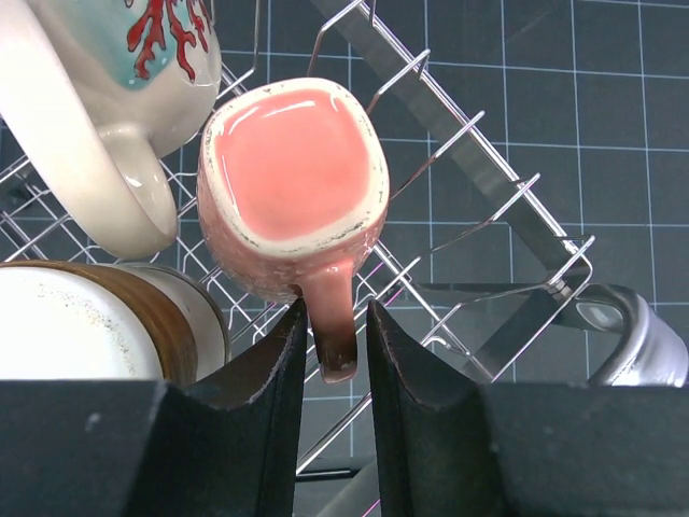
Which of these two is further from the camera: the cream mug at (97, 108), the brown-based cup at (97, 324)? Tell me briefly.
The cream mug.
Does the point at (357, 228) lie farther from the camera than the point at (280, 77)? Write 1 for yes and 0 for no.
0
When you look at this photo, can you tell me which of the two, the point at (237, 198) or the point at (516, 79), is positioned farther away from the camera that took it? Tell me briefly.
the point at (516, 79)
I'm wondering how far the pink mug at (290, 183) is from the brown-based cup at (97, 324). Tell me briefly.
roughly 0.055 meters
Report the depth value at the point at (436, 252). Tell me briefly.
Depth: 0.547 meters.
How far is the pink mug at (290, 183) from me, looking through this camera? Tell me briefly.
That's 0.102 meters.
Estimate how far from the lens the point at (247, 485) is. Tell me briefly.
0.063 meters or so.
